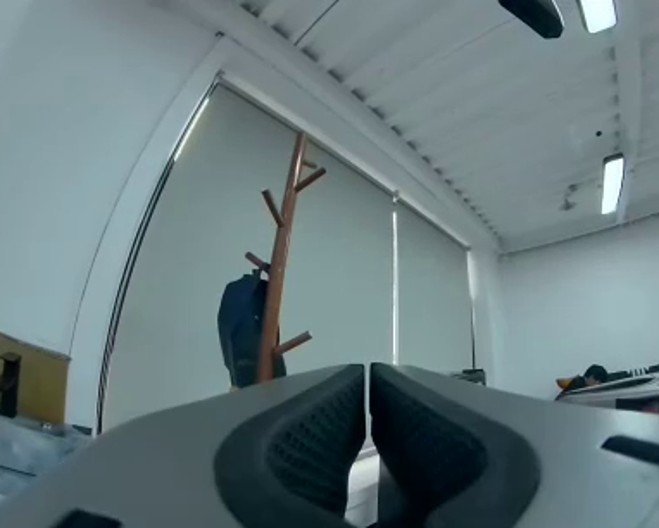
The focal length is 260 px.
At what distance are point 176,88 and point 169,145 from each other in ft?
1.161

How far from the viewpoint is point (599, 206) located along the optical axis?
8.439 feet

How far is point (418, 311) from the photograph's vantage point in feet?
7.880

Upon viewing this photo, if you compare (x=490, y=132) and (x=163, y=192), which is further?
(x=490, y=132)

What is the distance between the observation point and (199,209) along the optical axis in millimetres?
1307

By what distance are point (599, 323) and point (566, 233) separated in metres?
1.523

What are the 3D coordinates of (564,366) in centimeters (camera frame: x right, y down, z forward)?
(339.0, 163.2, 282.8)

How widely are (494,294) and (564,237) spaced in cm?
158.9

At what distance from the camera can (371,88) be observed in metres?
1.787

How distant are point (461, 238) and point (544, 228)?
5.572 ft

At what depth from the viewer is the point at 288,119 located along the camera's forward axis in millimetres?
1739

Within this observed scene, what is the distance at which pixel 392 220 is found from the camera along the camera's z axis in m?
2.411

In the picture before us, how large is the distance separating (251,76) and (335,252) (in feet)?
4.412

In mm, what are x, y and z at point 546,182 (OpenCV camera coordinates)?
(2602, -965, 2404)

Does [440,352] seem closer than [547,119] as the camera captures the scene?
No

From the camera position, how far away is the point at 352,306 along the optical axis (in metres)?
1.882

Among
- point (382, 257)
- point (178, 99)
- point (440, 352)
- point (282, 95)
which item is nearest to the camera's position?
point (178, 99)

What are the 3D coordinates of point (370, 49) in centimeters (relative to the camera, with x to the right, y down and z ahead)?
(24.1, -150.5, 146.2)

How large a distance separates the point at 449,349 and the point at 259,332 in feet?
8.917

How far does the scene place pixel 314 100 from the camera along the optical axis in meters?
1.697

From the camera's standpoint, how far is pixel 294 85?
5.206 feet

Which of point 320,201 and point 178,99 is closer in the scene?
point 178,99

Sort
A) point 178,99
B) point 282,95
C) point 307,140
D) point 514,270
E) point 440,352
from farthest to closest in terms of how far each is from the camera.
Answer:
point 514,270
point 440,352
point 307,140
point 282,95
point 178,99
